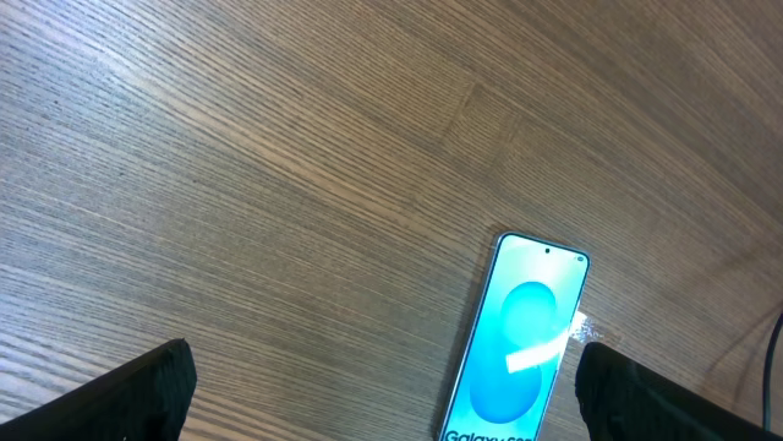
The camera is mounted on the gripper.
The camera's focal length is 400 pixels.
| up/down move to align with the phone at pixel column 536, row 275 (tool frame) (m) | down by 0.067 |
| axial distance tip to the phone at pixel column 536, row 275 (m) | 0.138 |
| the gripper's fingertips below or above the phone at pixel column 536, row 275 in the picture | below |
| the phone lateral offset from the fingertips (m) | right by 0.091 |
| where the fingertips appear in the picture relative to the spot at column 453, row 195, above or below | below |
